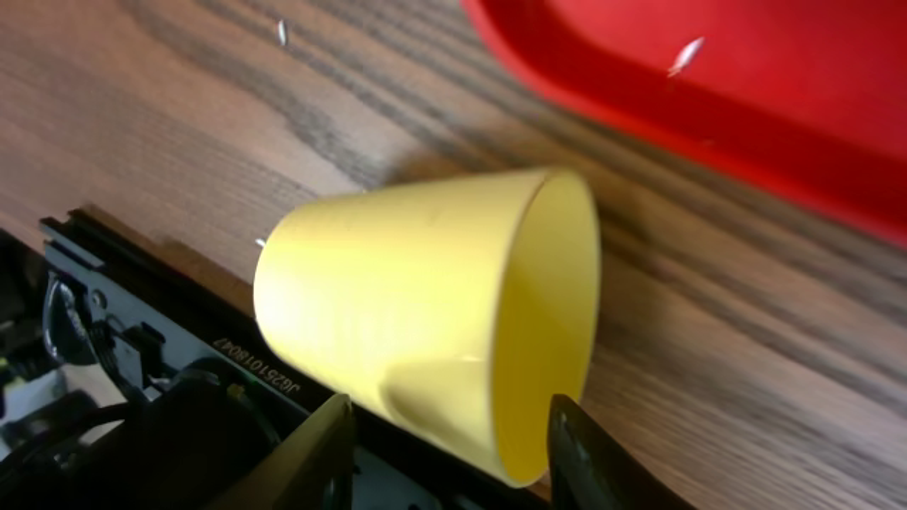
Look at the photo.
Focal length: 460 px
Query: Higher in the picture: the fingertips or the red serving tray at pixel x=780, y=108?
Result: the red serving tray at pixel x=780, y=108
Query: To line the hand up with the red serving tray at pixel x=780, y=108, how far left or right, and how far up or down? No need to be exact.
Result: right by 8 centimetres, up by 6 centimetres
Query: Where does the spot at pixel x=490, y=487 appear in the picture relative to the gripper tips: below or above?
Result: below
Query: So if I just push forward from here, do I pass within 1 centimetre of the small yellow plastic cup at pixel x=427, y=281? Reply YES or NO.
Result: NO
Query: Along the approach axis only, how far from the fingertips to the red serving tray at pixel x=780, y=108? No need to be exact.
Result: approx. 4 centimetres
